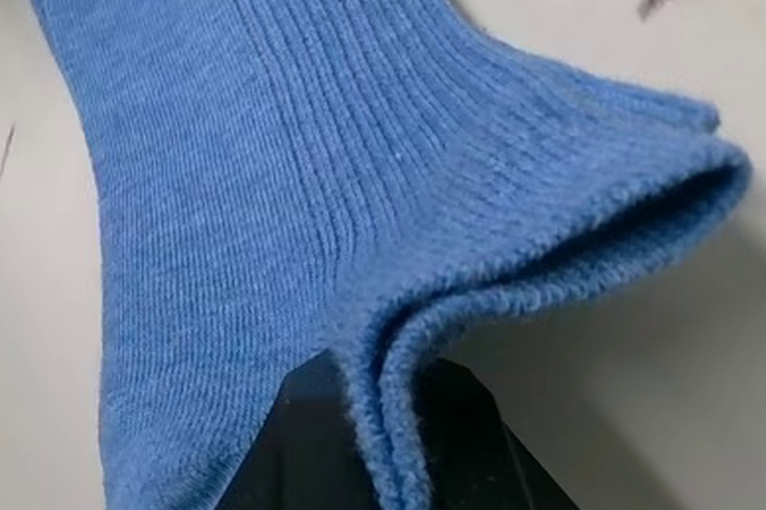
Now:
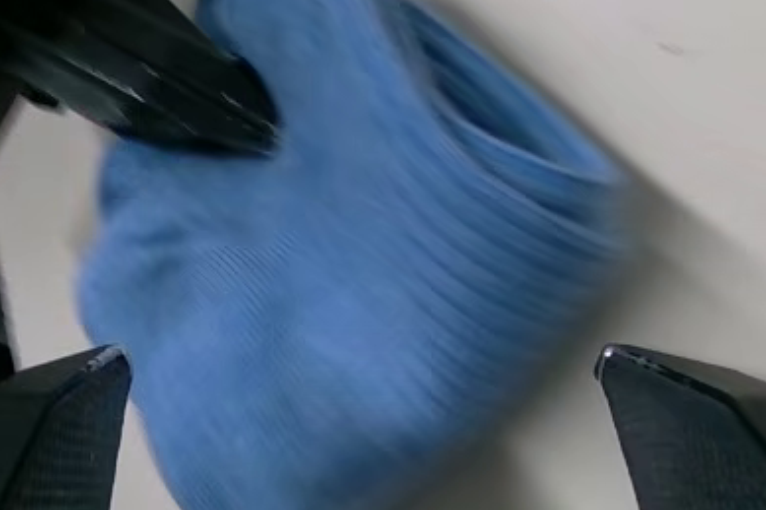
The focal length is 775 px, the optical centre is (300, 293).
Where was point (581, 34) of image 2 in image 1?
out of view
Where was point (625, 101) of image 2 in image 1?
out of view
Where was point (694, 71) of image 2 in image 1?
out of view
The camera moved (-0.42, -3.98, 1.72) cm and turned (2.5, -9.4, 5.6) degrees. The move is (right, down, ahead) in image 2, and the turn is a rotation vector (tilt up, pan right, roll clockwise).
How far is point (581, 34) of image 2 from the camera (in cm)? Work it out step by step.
Match in image 1: out of view, so can't triangulate
Depth by eye ≈ 12.9 cm
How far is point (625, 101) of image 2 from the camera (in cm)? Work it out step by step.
Match in image 1: out of view, so can't triangulate
Depth by eye ≈ 12.0 cm
